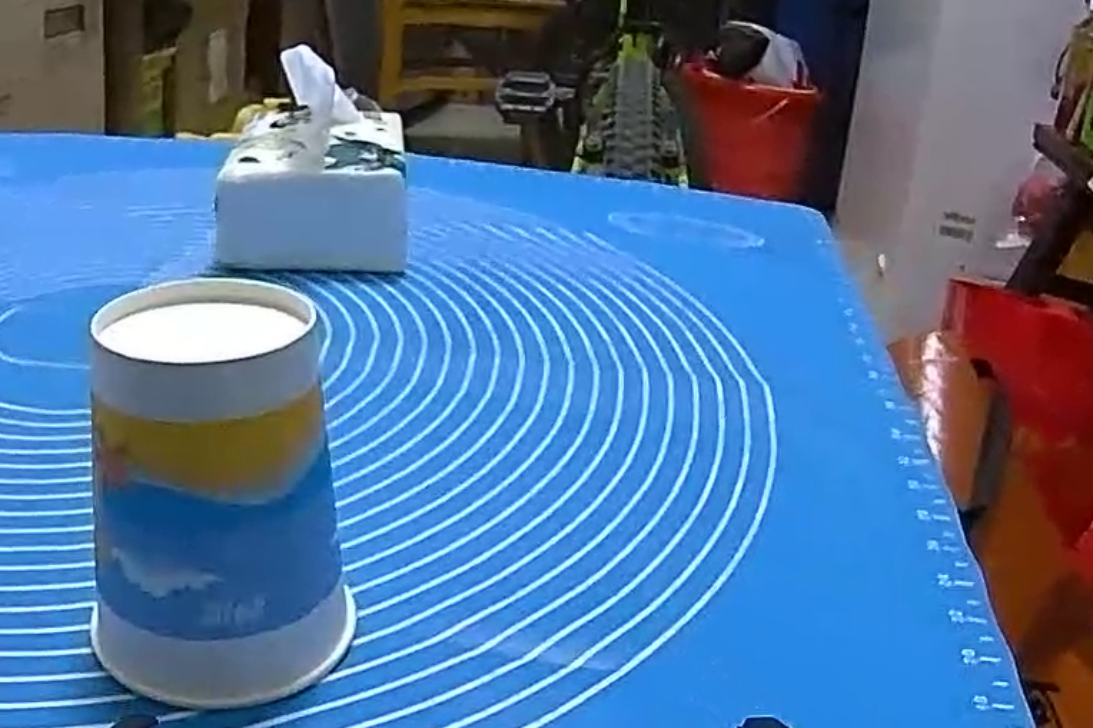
### Let me know the length of the cup near column 226, row 604. I need it in centimetres. Format: JSON
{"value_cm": 10.1}

### Would you say the white tissue box near column 306, row 196 is wider than 5 centimeters? Format: JSON
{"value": true}

### Camera-wise, the white tissue box near column 306, row 196 or the cup near column 226, row 604, which is closer? Format: JSON
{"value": "cup"}

